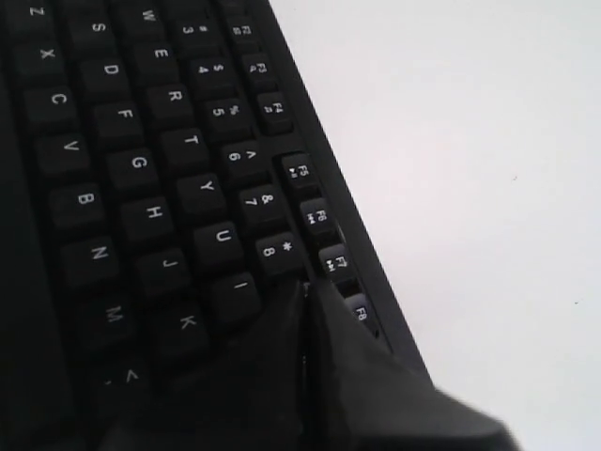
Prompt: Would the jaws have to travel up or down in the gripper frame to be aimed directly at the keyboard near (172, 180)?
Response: Up.

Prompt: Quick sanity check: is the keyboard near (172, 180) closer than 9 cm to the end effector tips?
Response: Yes.

